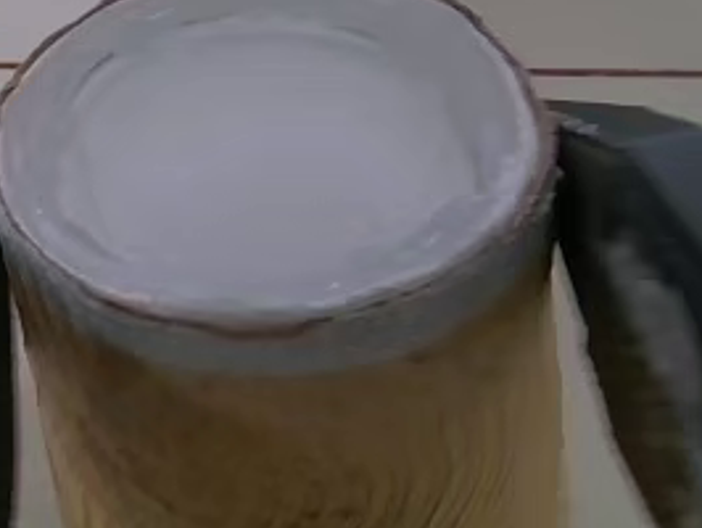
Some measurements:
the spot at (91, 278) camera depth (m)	0.08
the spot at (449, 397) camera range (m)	0.08
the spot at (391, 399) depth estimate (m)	0.08
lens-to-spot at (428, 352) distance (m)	0.08
